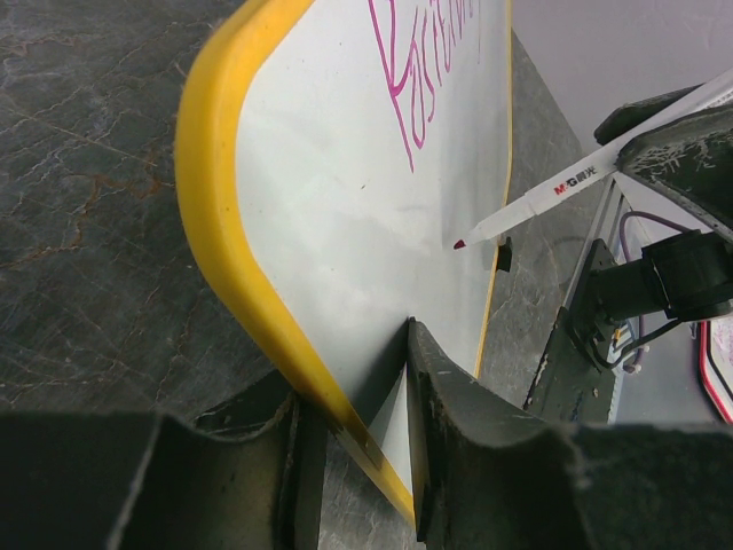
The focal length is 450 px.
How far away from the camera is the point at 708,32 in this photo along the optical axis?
584 mm

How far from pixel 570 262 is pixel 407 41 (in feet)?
1.561

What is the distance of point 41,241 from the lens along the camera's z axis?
0.189 metres

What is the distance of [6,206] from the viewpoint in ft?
0.607

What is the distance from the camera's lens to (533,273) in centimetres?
46.8

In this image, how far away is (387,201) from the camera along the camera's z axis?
0.120m

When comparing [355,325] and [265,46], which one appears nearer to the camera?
[265,46]

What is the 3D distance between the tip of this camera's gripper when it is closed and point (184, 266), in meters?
0.124

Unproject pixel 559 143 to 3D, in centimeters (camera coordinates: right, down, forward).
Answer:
(26.6, -18.9, 63.9)

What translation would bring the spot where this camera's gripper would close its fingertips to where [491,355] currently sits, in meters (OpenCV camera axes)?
(0.101, 0.047, 0.226)

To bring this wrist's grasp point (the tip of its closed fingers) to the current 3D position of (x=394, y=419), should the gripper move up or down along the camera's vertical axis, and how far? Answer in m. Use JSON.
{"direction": "down", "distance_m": 0.026}

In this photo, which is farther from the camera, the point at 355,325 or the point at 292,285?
the point at 355,325

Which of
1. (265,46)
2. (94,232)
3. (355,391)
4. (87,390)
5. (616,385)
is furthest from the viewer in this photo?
(616,385)

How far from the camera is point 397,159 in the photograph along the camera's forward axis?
126mm

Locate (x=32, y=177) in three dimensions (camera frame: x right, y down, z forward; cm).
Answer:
(-14.9, -4.3, 19.4)

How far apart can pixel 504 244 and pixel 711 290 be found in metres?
0.222

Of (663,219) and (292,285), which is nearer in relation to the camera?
(292,285)

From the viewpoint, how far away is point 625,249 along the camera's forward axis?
69.1 cm

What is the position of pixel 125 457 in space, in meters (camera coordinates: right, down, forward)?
(-0.017, 0.013, 0.031)

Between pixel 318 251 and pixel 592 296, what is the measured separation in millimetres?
512

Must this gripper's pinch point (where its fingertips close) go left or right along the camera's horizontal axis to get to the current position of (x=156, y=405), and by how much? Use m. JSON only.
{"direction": "left", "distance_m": 0.094}

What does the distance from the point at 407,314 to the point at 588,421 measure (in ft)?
1.252

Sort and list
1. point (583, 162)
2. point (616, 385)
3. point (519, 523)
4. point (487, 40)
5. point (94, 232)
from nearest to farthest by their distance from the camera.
point (519, 523)
point (583, 162)
point (94, 232)
point (487, 40)
point (616, 385)

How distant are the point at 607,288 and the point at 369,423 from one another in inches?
19.13

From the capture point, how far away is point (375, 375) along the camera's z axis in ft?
0.396

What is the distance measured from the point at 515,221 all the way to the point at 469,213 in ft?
0.200

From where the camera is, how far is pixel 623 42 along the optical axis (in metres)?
0.631
